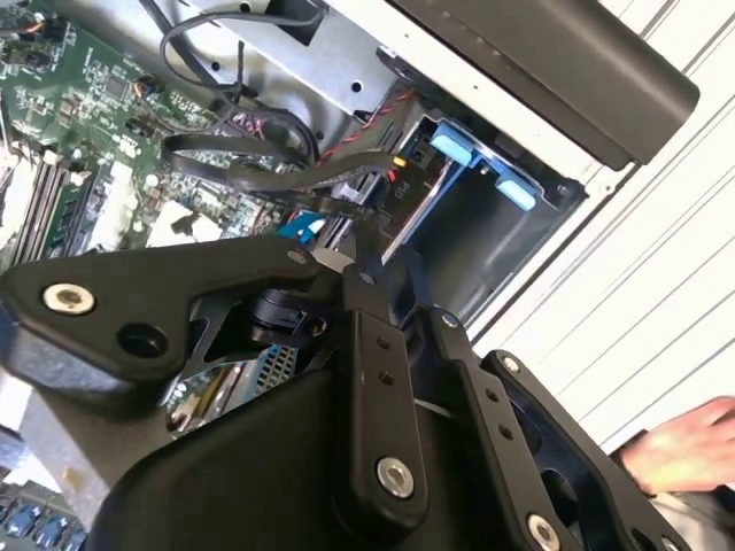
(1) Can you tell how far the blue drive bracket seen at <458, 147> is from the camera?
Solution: Depth: 170 mm.
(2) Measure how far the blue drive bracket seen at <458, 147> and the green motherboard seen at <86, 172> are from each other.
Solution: That's roughly 279 mm.
